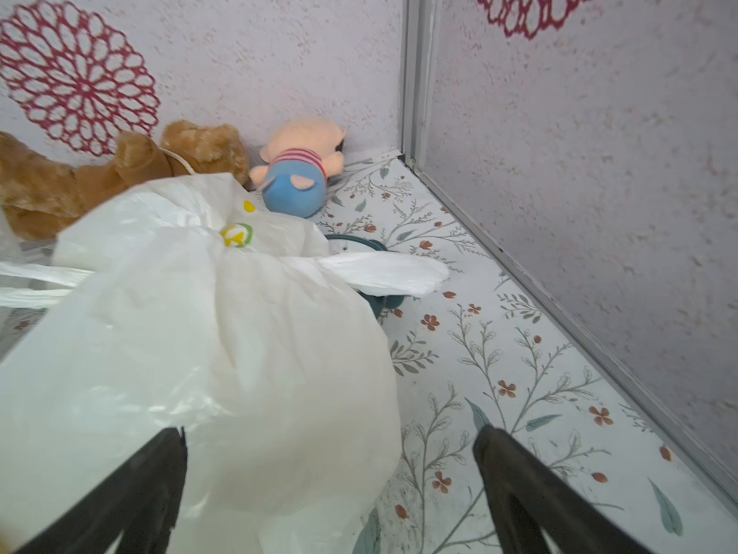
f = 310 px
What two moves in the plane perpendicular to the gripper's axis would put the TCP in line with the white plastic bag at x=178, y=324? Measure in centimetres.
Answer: Approximately 6.7 centimetres to the left and 1.0 centimetres up.
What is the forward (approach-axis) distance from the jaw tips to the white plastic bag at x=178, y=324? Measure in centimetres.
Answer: Around 4.6 centimetres forward.
